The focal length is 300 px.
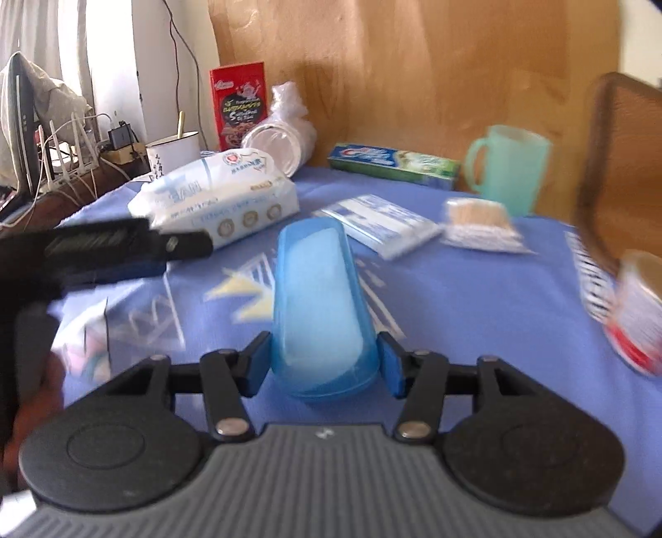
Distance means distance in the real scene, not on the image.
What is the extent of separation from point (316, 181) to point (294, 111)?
11.2 cm

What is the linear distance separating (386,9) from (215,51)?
0.406 metres

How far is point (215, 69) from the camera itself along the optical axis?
1.243 ft

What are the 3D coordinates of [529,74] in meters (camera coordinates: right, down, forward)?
(0.277, -0.255, 0.284)

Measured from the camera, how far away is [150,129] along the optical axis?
0.606m

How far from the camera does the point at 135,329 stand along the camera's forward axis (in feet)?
0.611

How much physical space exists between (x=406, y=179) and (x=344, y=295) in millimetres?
309

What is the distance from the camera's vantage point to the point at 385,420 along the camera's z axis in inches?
5.14

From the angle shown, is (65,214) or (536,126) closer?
(536,126)

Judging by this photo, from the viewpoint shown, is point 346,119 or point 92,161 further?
point 92,161

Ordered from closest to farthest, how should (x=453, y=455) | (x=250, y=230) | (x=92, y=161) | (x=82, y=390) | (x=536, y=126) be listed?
(x=453, y=455)
(x=82, y=390)
(x=250, y=230)
(x=536, y=126)
(x=92, y=161)

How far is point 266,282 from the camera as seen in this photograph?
0.226m

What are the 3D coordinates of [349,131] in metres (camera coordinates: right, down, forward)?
(0.045, -0.230, 0.496)

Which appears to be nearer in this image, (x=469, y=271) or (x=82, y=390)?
(x=82, y=390)

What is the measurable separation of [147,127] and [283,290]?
0.691 m

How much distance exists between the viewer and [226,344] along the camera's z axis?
175 millimetres

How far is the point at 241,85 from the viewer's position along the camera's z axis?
1.335 feet

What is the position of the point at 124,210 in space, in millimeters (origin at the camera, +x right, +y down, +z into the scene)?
(-289, -79, 378)

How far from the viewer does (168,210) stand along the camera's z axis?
0.781 feet

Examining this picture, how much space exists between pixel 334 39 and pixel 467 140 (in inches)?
10.73

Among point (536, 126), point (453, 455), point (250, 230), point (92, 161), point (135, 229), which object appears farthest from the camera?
point (92, 161)

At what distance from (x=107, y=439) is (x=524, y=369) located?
187mm

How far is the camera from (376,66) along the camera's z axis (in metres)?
0.406
